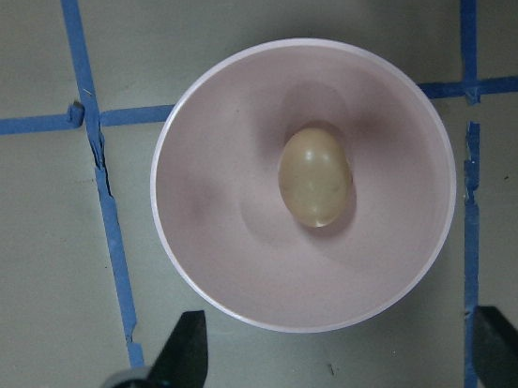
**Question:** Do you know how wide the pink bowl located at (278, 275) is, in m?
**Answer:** 0.146 m

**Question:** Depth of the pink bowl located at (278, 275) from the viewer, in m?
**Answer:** 0.260 m

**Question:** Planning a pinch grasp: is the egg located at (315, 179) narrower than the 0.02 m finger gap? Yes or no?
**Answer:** no

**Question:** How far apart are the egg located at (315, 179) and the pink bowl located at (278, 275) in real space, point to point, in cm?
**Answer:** 6.4 cm

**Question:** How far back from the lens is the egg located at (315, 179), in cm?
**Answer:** 24.2 cm

